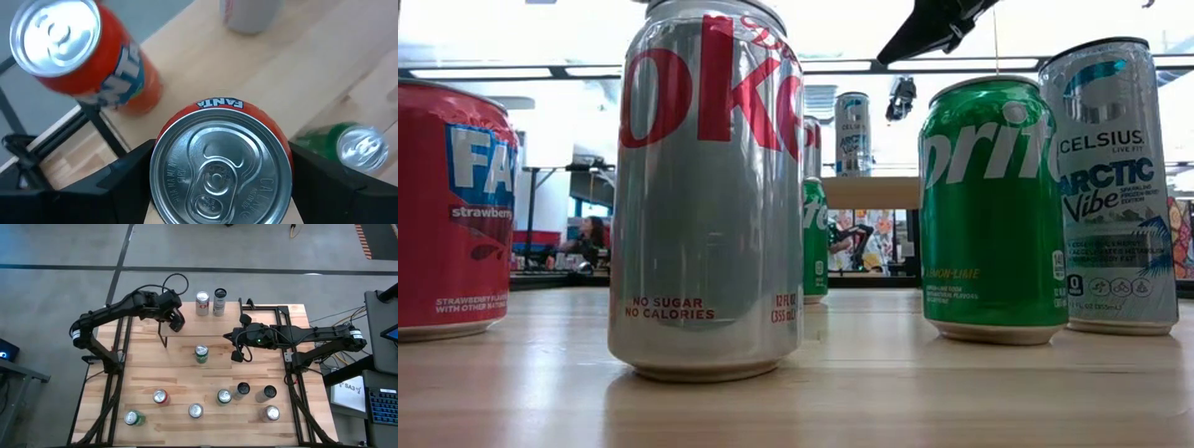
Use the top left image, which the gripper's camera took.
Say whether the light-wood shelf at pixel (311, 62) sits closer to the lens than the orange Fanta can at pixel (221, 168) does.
no
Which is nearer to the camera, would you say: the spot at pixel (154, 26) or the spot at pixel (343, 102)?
the spot at pixel (343, 102)
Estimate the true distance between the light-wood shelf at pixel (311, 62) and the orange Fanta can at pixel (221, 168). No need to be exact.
20 centimetres
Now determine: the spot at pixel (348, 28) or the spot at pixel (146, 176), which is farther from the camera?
the spot at pixel (348, 28)
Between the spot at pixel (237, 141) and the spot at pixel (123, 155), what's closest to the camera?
the spot at pixel (237, 141)
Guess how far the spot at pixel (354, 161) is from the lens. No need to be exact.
23 centimetres
